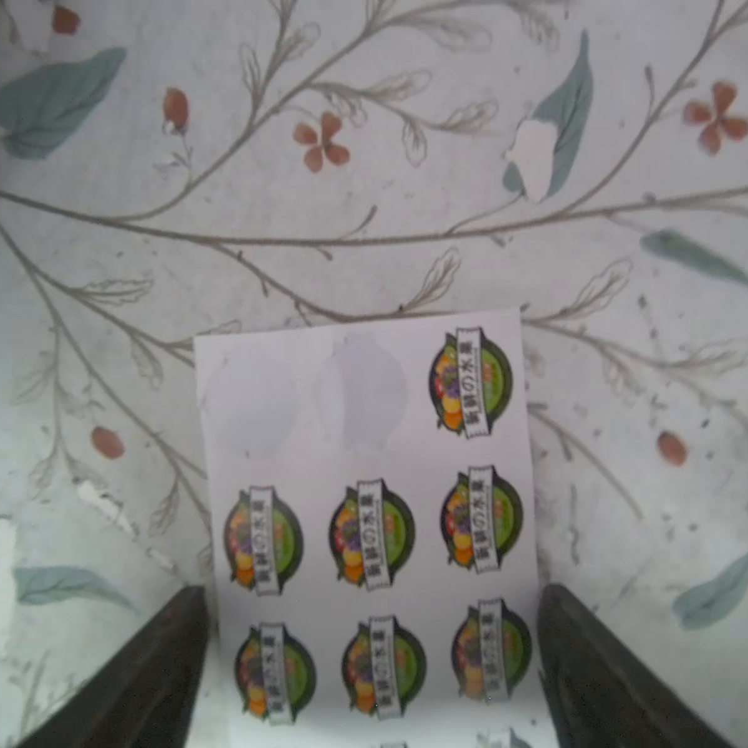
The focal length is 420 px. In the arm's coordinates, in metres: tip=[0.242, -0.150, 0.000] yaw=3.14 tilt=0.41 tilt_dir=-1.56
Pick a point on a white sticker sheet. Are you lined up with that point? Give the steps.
White sticker sheet: pixel (363, 505)
Going straight down, the gripper lands at: (382, 605)
Offset right in the picture: about -0.004 m
Offset up in the picture: about 0.022 m
Picture right, in the arm's axes = (cos(yaw), sin(yaw)) = (cos(3.14), sin(3.14)) = (-1.000, 0.002)
Picture up, in the arm's axes = (-sin(yaw), cos(yaw)) = (-0.002, -1.000)
Move = offset right * picture right + offset up * picture up = -0.004 * (-1.000, 0.002) + 0.022 * (-0.002, -1.000) = (0.004, -0.022) m
Target = tip + move = (0.242, -0.150) + (0.004, -0.022) = (0.246, -0.172) m
Distance to move = sqrt(0.004^2 + (-0.022)^2) = 0.022 m
Lined up (within 0.02 m)? 0.022 >= 0.02, so no
